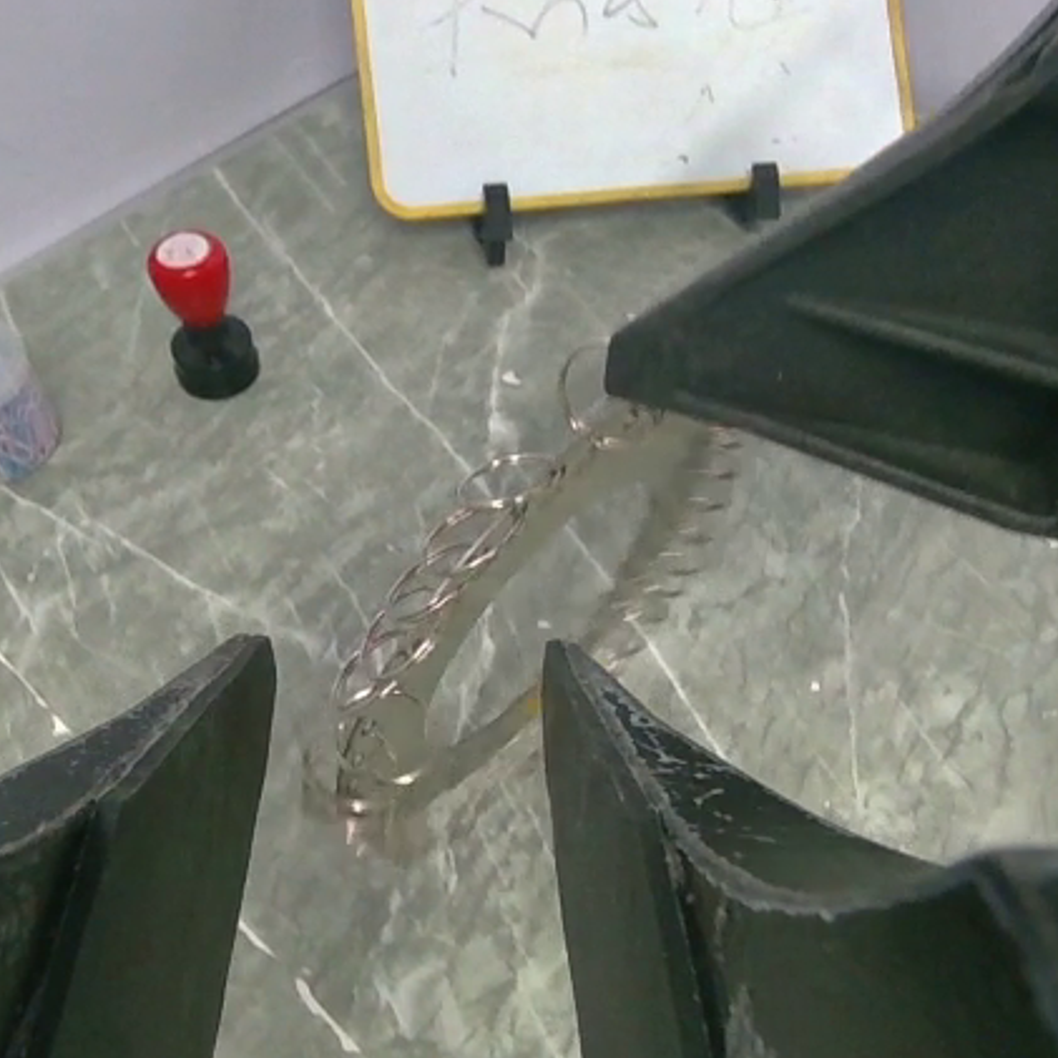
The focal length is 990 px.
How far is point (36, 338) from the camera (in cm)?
51.3
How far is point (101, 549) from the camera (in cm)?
43.1
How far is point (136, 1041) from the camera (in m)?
0.087
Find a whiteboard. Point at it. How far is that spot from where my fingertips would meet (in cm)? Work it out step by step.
Where the fingertips would meet: at (453, 668), depth: about 14.9 cm
Whiteboard: at (579, 71), depth: about 52.8 cm
Ahead = object depth - fingertip depth = 52.8 - 14.9 = 37.9 cm
Right of the fingertips: about 7.1 cm
Down from the fingertips: about -27.4 cm
Total distance = sqrt(ahead^2 + right^2 + down^2) = sqrt(37.9^2 + 7.1^2 + (-27.4)^2) = 47.3 cm
